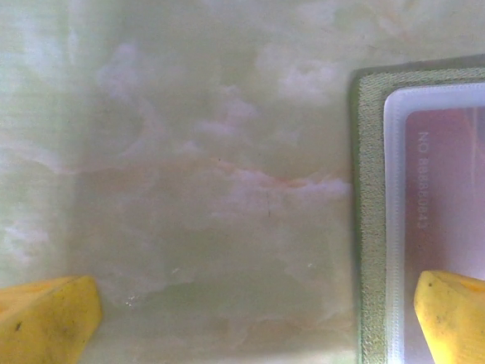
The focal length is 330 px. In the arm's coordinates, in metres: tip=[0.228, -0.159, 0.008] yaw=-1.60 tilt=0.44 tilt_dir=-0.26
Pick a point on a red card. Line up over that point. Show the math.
Red card: at (459, 182)
Going straight down, the gripper lands at: (252, 266)
Error right in the image ≈ 0.062 m
Error up in the image ≈ 0.025 m
Image right, in the arm's axes = (cos(yaw), sin(yaw)) = (cos(-1.60), sin(-1.60)) = (-0.029, -1.000)
Image up, in the arm's axes = (-sin(yaw), cos(yaw)) = (1.000, -0.029)
Move = error right × image right + error up × image up = 0.062 × (-0.029, -1.000) + 0.025 × (1.000, -0.029) = (0.023, -0.063) m
New position = tip + move = (0.228, -0.159) + (0.023, -0.063) = (0.251, -0.222) m
Distance to move = √(0.023² + (-0.063)²) = 0.067 m
Lined up already (within 0.02 m)? 0.067 ≥ 0.02, so no
